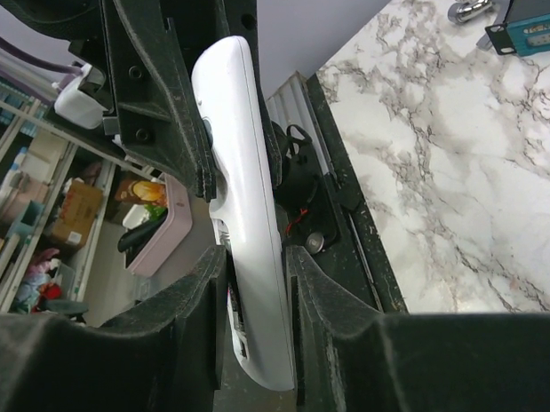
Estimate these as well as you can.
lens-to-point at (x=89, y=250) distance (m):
2.07
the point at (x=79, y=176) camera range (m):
2.33
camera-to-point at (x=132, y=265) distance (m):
0.75
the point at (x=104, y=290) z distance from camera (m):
2.09
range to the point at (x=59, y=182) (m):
2.16
